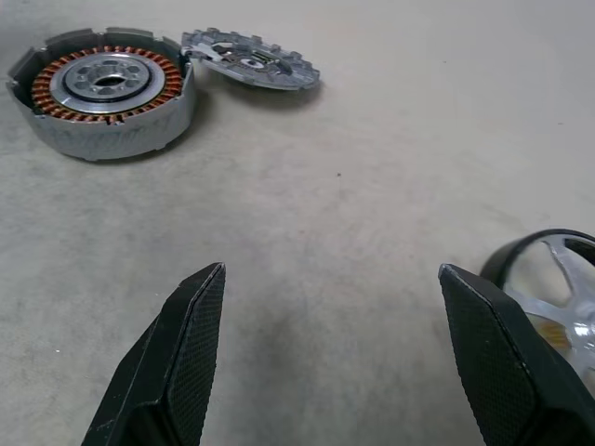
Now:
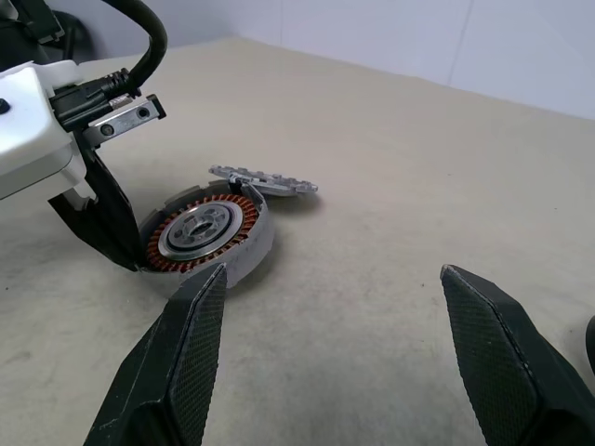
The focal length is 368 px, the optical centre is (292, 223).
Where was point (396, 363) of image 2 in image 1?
[282, 247]
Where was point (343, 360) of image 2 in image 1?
[224, 232]
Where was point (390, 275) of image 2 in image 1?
[321, 157]
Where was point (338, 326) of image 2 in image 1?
[235, 197]
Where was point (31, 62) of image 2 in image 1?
out of view
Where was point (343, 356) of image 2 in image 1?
[226, 228]
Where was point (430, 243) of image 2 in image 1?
[387, 134]
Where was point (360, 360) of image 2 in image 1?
[243, 235]
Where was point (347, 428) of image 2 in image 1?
hidden
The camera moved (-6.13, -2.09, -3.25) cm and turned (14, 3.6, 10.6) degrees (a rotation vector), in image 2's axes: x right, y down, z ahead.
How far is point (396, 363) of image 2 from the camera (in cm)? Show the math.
Match in image 1: (282, 247)
Lens distortion: small
Without the rotation = (282, 247) rotated by (-14, -3.6, -10.6) degrees = (271, 344)
Shift in x = 271 - 396 = -125 px
Pixels from centre = 271 - 292 = -21 px
Depth = (focal length * move right - pixels from centre * move ahead) / shift = (368 * (-6.13) - (-21) * (-3.25)) / (-125) = (-2255.84 - 68.25) / (-125) = -2324.09 / (-125) = 18.6 cm
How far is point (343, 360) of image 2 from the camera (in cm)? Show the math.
Match in image 1: (224, 232)
Lens distortion: small
Without the rotation = (224, 232) rotated by (-14, -3.6, -10.6) degrees = (208, 340)
Shift in x = 208 - 343 = -135 px
Pixels from centre = 208 - 292 = -84 px
Depth = (focal length * move right - pixels from centre * move ahead) / shift = (368 * (-6.13) - (-84) * (-3.25)) / (-135) = (-2255.84 - 273) / (-135) = -2528.84 / (-135) = 18.7 cm
